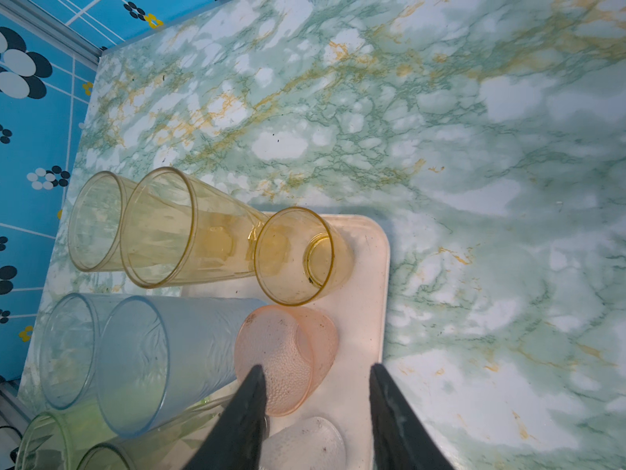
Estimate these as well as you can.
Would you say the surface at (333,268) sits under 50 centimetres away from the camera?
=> yep
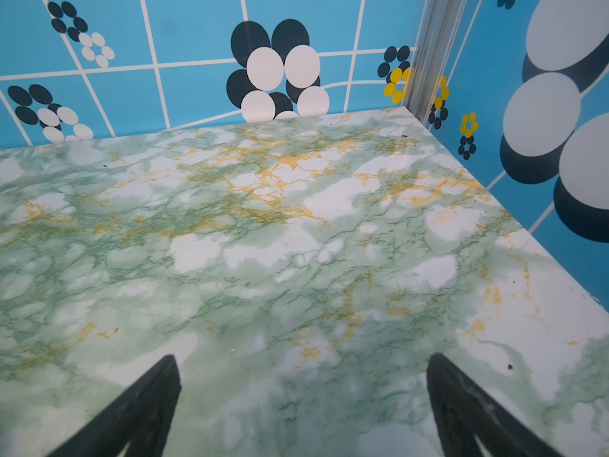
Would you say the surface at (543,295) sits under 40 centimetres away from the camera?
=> yep
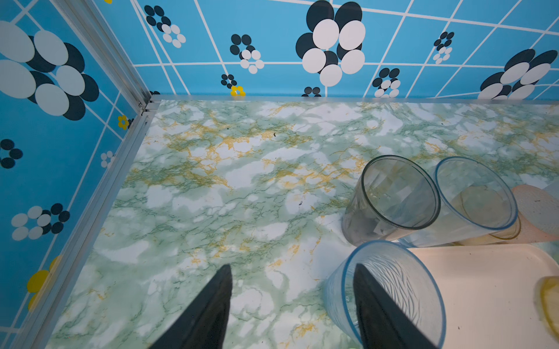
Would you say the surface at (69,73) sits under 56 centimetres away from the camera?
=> yep
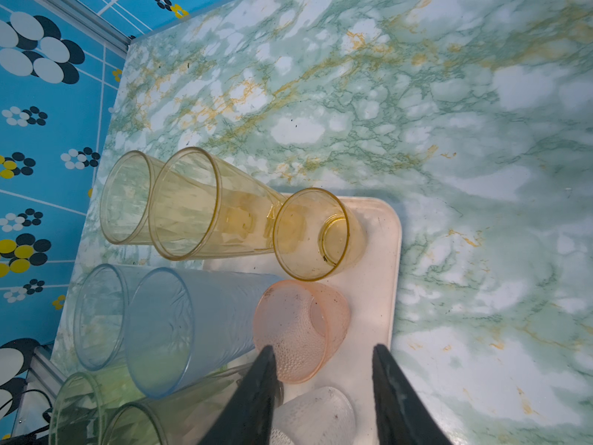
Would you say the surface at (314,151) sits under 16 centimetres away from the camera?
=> nope
